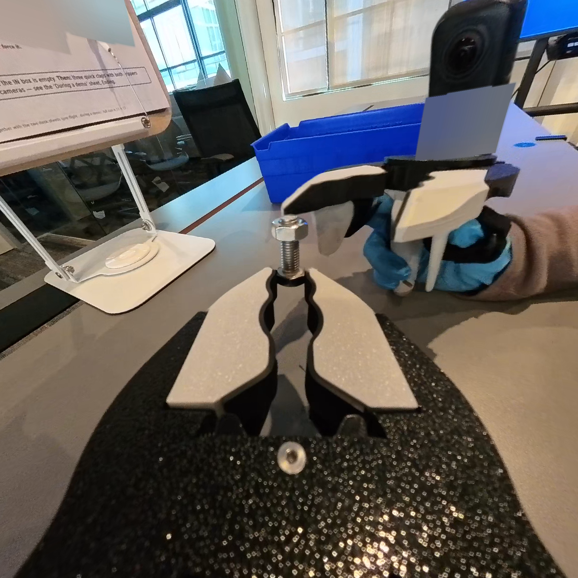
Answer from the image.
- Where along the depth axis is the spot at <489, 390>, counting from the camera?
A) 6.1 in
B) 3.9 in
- A
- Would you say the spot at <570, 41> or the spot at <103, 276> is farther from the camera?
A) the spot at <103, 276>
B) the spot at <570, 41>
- B
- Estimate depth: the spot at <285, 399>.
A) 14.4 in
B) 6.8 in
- B
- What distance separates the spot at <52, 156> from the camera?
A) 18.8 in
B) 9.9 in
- B
